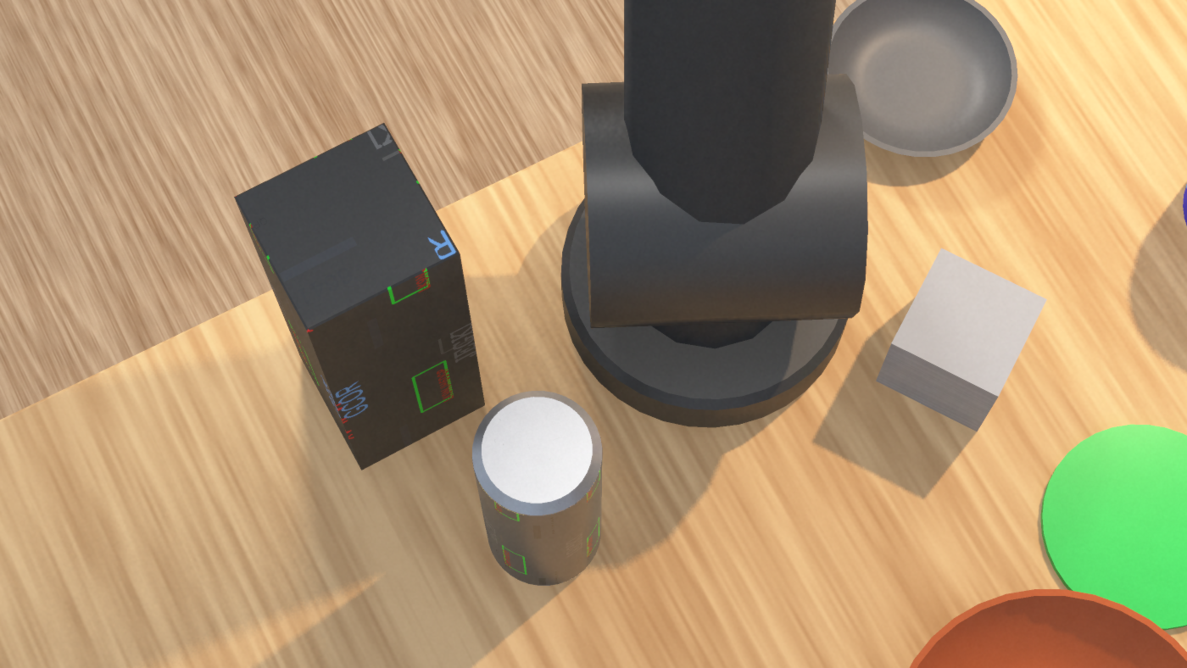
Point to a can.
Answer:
[540,486]

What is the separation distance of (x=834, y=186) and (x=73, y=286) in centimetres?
104.8

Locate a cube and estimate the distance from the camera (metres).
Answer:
(960, 339), 0.913 metres

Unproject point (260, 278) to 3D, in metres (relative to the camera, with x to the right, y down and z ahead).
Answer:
(-0.286, -0.048, 1.719)

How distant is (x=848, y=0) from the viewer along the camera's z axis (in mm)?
1812

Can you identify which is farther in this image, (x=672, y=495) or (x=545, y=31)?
(x=545, y=31)

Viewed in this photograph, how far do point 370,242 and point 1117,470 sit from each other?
385 mm

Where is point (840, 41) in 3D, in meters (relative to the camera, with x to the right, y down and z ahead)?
(0.125, -0.147, 1.010)

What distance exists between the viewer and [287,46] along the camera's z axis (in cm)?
179.6

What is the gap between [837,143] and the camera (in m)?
0.83

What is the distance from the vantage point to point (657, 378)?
92.6cm

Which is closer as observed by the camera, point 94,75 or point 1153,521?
point 1153,521

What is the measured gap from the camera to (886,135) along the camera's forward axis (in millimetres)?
999

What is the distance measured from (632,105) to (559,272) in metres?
0.19

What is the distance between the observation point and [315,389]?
961 mm

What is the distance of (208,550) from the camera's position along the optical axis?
934 millimetres

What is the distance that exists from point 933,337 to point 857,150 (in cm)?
12.6

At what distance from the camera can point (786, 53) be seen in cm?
75.0

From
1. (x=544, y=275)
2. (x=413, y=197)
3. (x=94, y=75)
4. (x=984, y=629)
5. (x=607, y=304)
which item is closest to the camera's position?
(x=413, y=197)
